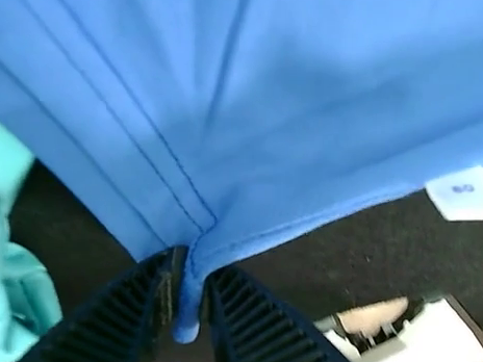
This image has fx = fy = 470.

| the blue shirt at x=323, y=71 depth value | 13.4 cm. |
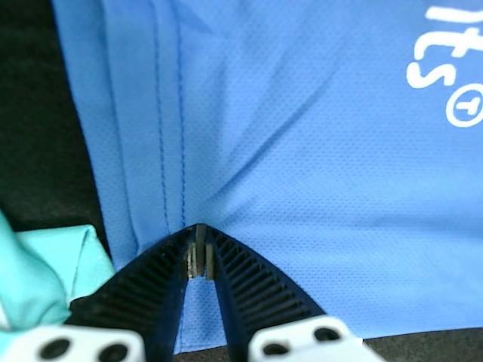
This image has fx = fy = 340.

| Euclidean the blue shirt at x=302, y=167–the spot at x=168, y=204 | 5.4 cm. |
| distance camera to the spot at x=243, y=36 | 11.6 cm. |
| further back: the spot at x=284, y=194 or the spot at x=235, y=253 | The spot at x=284, y=194. |
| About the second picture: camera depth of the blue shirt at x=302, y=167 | 13.0 cm. |
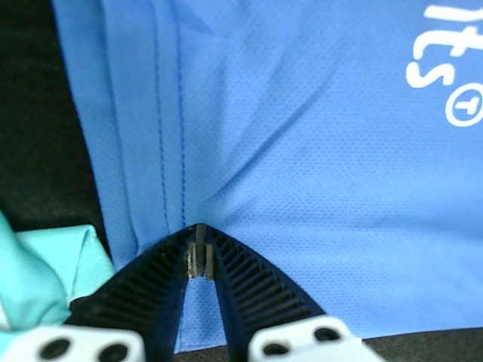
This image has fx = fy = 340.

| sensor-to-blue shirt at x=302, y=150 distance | 13.3 cm. |
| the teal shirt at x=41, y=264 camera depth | 13.5 cm. |
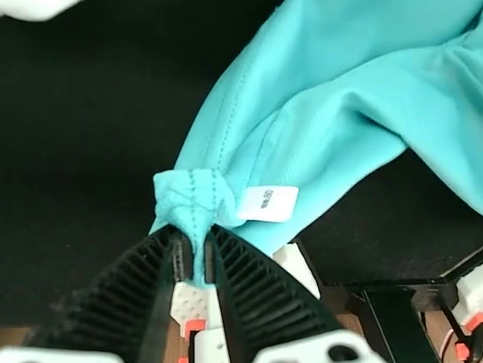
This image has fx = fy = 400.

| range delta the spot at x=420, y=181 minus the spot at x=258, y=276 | 12.0 cm. |
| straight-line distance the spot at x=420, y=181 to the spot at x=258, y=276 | 15.4 cm. |
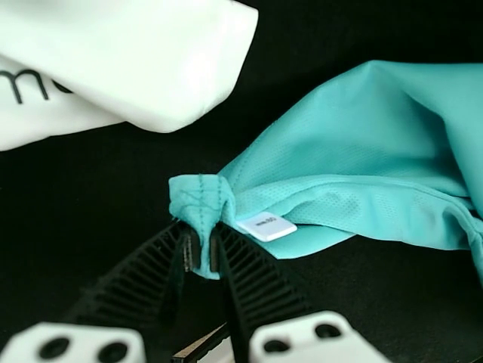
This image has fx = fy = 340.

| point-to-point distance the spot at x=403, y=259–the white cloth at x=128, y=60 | 17.9 cm. |
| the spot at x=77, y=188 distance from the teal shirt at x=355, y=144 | 14.9 cm. |
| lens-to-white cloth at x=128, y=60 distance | 14.2 cm. |
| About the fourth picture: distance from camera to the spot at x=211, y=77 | 19.3 cm. |
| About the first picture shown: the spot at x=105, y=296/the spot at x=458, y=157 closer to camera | The spot at x=105, y=296. |
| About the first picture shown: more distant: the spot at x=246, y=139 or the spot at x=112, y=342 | The spot at x=246, y=139. |
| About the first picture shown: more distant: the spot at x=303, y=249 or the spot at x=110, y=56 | The spot at x=303, y=249. |
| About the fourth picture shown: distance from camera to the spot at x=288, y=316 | 9.0 cm. |
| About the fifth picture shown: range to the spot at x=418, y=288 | 20.2 cm. |
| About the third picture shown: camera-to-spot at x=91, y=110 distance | 12.1 cm. |
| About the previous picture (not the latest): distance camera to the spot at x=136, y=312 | 9.0 cm. |
